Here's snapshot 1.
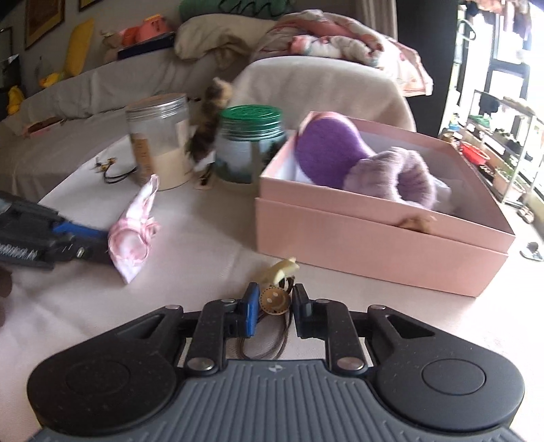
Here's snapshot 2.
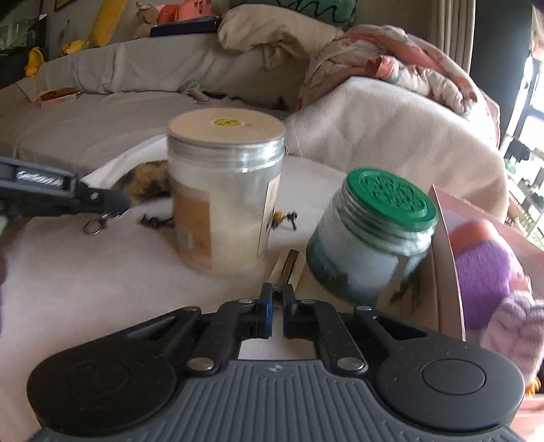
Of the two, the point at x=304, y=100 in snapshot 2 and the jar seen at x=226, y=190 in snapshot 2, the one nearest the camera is the jar seen at x=226, y=190 in snapshot 2.
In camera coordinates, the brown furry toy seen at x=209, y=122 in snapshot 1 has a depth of 25 centimeters.
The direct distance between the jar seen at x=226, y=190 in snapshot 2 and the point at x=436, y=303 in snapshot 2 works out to 13 centimeters.
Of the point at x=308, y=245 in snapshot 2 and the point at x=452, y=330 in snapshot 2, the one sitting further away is the point at x=308, y=245 in snapshot 2.
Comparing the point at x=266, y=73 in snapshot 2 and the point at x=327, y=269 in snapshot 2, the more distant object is the point at x=266, y=73 in snapshot 2.
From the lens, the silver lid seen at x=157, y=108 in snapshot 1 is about 21 centimeters away.
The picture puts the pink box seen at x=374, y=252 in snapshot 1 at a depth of 16 centimeters.
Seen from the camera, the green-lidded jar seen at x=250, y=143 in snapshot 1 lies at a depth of 22 centimeters.
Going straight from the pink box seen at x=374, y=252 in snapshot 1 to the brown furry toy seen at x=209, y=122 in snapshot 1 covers 21 centimeters.
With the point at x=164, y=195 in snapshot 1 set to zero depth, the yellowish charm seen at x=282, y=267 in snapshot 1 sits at -11 centimeters.
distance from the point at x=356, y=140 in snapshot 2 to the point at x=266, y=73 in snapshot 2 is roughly 66 centimeters
